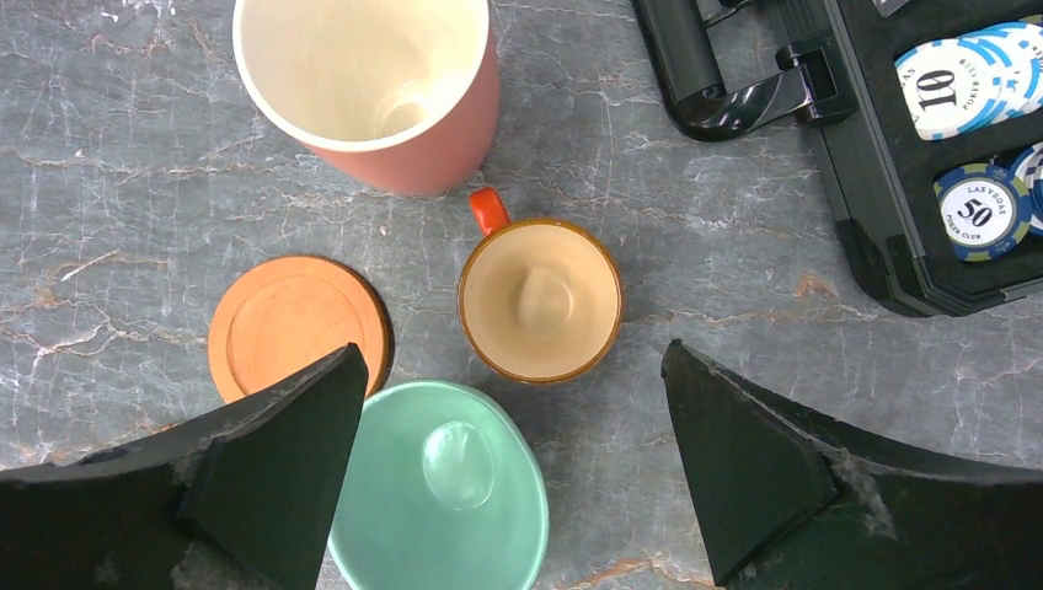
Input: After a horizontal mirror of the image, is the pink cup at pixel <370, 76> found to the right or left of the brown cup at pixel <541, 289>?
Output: right
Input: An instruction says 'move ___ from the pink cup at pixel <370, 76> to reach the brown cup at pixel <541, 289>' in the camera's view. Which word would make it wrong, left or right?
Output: left
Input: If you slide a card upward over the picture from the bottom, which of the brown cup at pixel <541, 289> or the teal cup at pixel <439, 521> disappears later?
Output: the brown cup
